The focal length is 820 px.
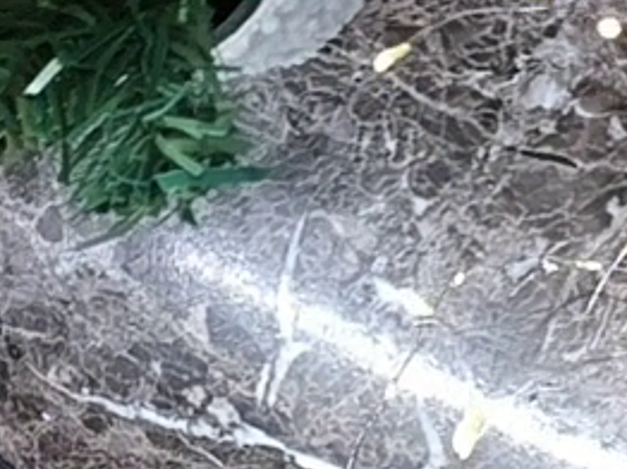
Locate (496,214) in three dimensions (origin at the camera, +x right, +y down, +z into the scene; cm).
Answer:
(5.4, -0.6, 24.0)

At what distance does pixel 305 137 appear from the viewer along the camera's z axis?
0.270m

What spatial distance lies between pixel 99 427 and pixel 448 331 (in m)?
0.167

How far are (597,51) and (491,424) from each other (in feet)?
0.389

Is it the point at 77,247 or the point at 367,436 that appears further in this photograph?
the point at 77,247

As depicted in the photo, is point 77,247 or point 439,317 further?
point 77,247

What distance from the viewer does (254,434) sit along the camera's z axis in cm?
29.6

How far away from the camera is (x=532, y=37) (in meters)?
0.228

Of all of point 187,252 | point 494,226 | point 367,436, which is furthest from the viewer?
point 187,252

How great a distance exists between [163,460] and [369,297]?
0.120m

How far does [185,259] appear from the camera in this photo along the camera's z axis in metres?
0.302

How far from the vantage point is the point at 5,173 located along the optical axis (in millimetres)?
350

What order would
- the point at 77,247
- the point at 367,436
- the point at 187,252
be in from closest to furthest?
the point at 367,436, the point at 187,252, the point at 77,247

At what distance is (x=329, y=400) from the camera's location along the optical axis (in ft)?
0.913

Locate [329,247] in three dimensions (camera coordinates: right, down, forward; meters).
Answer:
(0.005, 0.004, 0.271)

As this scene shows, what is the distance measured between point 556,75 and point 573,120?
0.014m

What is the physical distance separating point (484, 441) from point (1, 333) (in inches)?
9.03

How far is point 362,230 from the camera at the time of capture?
0.865 feet

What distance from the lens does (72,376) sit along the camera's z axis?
1.123 ft

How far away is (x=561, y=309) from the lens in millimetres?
234

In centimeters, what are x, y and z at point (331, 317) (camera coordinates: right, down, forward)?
(0.6, 2.8, 27.3)

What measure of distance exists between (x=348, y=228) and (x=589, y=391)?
0.092m
